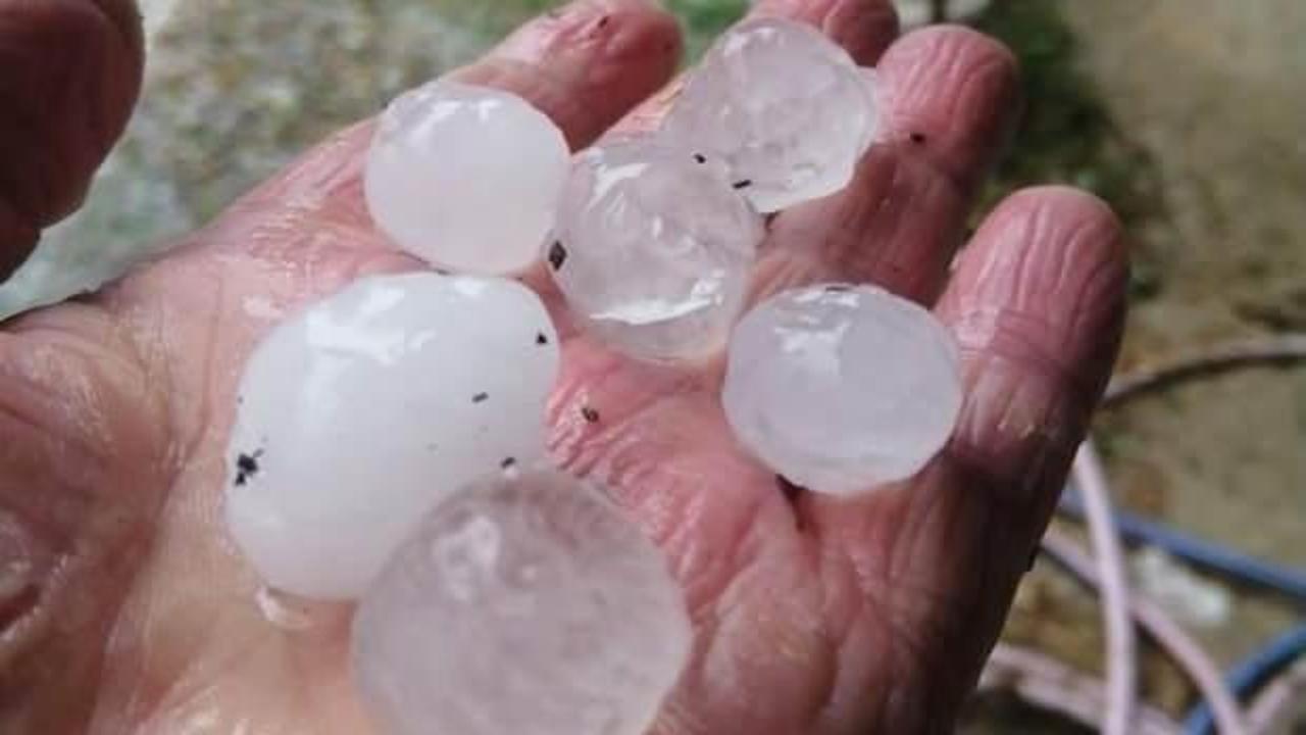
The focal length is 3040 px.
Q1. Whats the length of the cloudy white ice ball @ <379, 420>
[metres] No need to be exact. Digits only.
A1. 0.04

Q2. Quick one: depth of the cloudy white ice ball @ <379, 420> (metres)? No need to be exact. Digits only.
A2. 0.31

